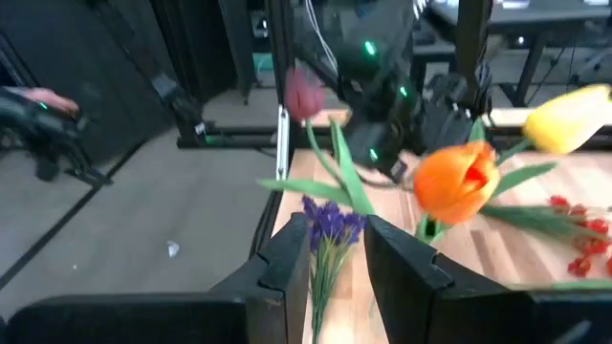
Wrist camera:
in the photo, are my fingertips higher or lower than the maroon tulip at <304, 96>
lower

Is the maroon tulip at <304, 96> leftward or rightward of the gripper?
left

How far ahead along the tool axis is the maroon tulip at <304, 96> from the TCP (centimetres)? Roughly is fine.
17

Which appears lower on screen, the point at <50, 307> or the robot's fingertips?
the point at <50, 307>

